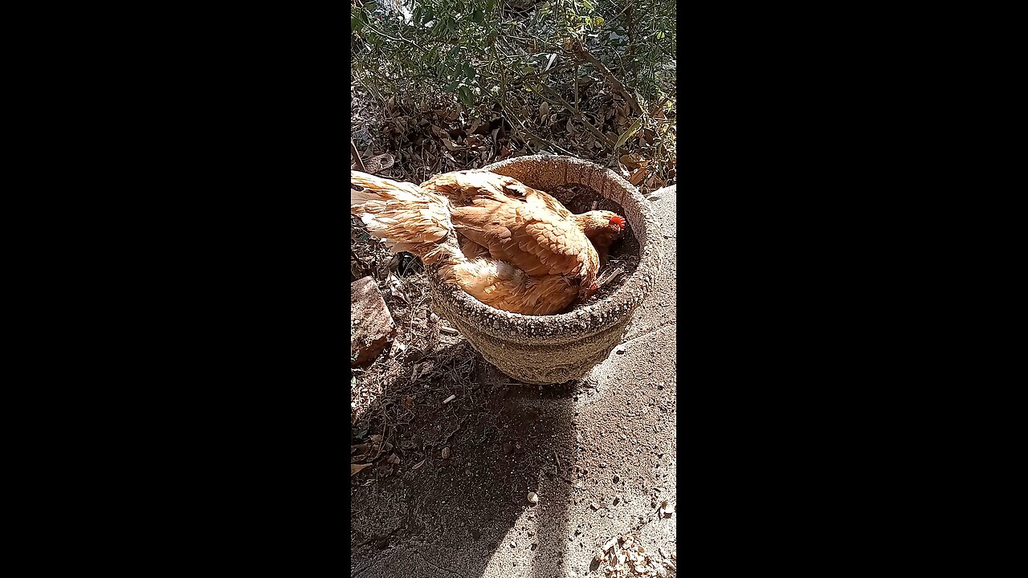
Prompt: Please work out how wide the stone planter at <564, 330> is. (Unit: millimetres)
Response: 357 mm

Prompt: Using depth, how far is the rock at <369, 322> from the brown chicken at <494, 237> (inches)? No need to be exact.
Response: 17 in

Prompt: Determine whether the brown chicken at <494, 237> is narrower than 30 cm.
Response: yes

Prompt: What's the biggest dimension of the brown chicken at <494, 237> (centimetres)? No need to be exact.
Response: 41 cm

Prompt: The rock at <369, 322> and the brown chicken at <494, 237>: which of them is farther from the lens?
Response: the rock

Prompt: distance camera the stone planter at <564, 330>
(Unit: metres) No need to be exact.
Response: 1.00 m

